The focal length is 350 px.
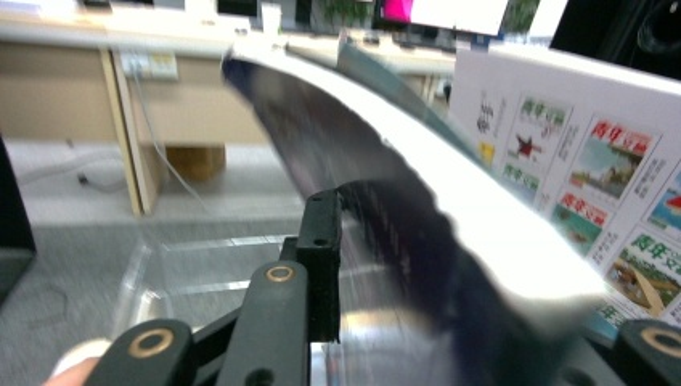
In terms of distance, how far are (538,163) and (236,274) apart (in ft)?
0.66

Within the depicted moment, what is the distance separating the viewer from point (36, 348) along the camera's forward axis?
3.054 feet

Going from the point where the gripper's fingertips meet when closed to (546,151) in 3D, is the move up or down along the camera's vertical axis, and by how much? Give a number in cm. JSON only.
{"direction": "up", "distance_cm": 2.8}

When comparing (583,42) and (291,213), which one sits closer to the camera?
(583,42)

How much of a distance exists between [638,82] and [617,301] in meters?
0.09

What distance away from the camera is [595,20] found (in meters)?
1.13

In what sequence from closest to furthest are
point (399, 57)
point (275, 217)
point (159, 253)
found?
point (159, 253) → point (399, 57) → point (275, 217)

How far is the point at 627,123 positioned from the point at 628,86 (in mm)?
14

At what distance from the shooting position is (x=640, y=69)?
1.09m

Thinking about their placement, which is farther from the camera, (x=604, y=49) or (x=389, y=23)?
(x=389, y=23)

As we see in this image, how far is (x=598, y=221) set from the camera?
15.5cm

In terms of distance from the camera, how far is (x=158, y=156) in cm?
155.6

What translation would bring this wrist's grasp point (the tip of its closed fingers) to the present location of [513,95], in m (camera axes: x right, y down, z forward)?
(0.077, -0.056, 0.060)

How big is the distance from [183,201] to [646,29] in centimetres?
182.2

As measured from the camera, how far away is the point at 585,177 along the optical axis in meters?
0.16

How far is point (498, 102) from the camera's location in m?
0.18

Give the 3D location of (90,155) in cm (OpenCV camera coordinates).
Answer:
(-132.8, -20.5, 184.1)

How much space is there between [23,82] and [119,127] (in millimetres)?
288

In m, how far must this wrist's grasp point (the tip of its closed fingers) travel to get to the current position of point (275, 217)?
1.53

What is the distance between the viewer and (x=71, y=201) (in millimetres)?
1491

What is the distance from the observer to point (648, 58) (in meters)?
1.07

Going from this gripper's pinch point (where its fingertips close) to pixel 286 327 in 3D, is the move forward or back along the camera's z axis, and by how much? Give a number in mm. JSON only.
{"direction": "back", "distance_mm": 57}

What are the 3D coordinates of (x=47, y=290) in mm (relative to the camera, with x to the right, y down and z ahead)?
(-925, 305, 1091)

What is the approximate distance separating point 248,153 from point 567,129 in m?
2.08

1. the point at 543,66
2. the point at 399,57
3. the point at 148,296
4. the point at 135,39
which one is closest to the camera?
the point at 543,66

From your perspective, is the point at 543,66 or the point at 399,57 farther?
the point at 399,57

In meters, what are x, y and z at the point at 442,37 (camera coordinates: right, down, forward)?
(0.497, -0.754, 1.678)
